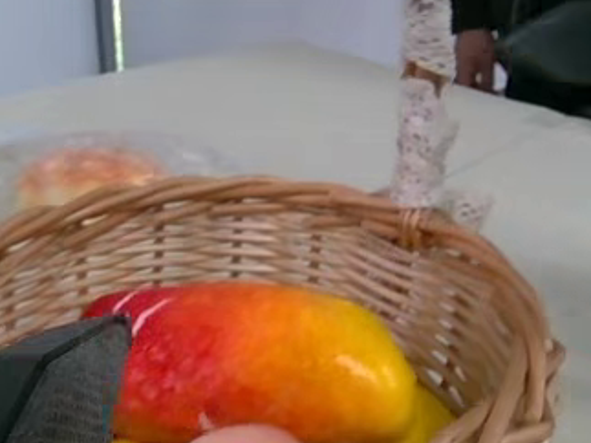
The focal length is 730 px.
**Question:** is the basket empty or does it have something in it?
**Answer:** it has something in it

**Question:** What is the distance between the camera and the surface at [61, 191] in cm? Digits only.
**Answer:** 46.0

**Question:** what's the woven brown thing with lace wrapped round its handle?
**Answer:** a wicker basket

**Question:** What's the front-to-back distance from the surface at [21, 357] to the surface at [108, 216], relative to the camera in cm? Digits only.
**Answer:** 20.9

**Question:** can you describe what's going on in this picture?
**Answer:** a wicker basket with a lace-wrapped handle sits on a pale table, holding a shiny red and yellow fruit-like item with some more yellow below it. dark gripper parts show at the edge, and there's a blurry orange-topped item in clear plastic behind the basket. part of a person in dark clothes is visible in the background.

**Question:** Next: the spot seen at [253, 359] or the surface at [4, 224], which is closer to the camera?
**Answer:** spot seen at [253, 359]

